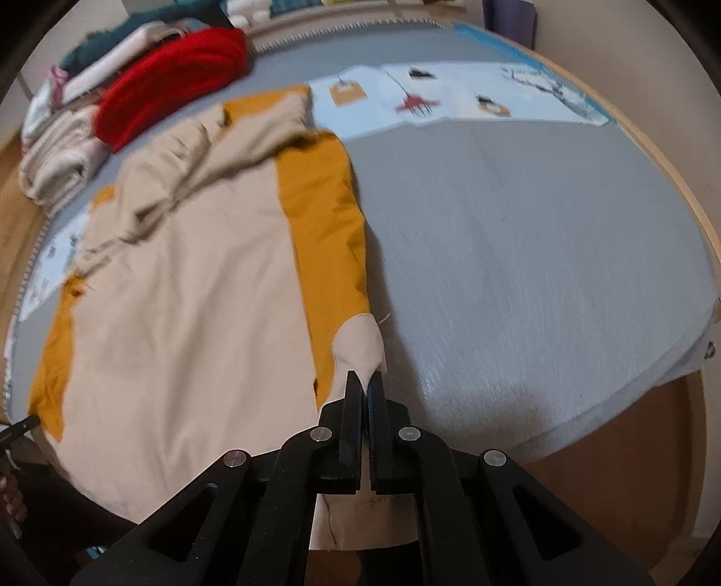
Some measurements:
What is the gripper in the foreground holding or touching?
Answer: a piece of cream fabric
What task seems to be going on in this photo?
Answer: folding or straightening a garment
Between the printed light-blue strip located at x=449, y=98 and pixel x=572, y=262, what's closest to the camera?
Answer: Pixel x=572, y=262.
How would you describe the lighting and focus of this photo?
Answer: The lighting is soft and a little dim, and the image is slightly soft, with darkened corners.
What's the difference between how far pixel x=386, y=170 is and how far pixel x=222, y=271 is from the camera? A rough figure will do. Spell it out.
Answer: Forty-six millimetres.
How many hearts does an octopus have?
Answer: three
